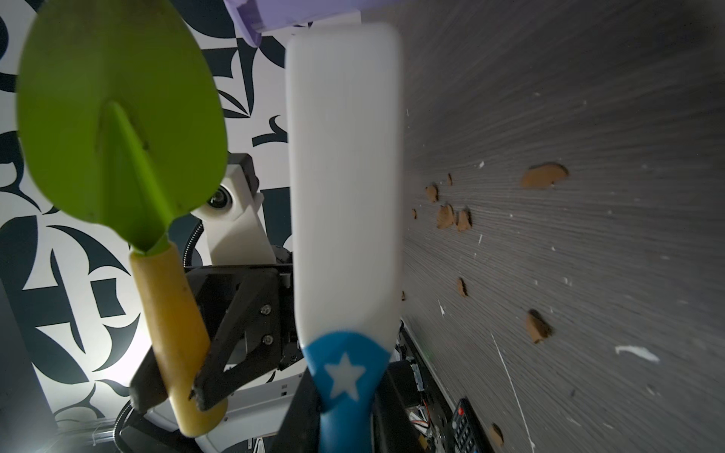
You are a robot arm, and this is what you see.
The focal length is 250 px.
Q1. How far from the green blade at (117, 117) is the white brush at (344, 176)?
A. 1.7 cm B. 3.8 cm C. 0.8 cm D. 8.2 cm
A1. D

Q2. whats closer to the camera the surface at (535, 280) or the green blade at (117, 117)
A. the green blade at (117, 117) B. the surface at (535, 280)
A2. A

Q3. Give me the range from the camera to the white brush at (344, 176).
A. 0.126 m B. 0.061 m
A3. B

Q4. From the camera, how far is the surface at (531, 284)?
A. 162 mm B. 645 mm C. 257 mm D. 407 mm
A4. A

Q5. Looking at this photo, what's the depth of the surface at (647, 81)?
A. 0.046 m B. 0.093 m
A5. B

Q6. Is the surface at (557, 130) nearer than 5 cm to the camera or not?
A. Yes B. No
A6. B

